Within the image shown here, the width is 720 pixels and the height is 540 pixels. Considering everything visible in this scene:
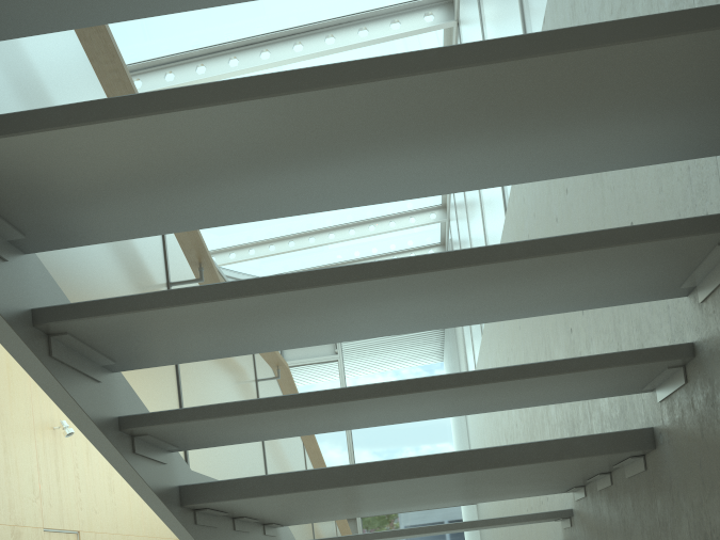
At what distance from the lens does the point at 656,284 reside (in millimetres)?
2231

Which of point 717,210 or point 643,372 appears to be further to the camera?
point 643,372

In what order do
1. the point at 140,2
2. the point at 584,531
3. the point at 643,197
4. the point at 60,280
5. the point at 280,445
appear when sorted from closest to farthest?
the point at 140,2 < the point at 60,280 < the point at 643,197 < the point at 584,531 < the point at 280,445

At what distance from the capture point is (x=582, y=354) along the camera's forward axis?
12.7 feet

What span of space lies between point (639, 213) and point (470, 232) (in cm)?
711

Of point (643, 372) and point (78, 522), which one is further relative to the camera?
point (78, 522)

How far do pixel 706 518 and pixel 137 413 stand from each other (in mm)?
1589

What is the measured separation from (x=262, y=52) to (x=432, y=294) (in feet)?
24.3

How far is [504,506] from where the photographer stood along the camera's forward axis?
8.73 m

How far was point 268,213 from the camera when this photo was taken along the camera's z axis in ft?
6.49

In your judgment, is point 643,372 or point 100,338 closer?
point 100,338

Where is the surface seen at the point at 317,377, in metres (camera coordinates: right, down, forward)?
(-0.71, 1.74, 15.00)

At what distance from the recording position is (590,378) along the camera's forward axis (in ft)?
8.01

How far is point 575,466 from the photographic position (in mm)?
3047

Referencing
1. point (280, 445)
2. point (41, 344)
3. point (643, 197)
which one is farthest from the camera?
point (280, 445)

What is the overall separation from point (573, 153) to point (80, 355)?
1214mm

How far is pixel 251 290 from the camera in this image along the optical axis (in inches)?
77.4

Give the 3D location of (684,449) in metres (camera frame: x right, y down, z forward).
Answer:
(0.90, 0.49, 2.46)

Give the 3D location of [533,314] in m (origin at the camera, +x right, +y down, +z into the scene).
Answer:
(0.44, 0.11, 2.36)

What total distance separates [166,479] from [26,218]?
3.72 ft

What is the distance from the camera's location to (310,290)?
6.48 feet

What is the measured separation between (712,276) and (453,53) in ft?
3.18

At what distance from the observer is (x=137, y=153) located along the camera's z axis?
1668 millimetres
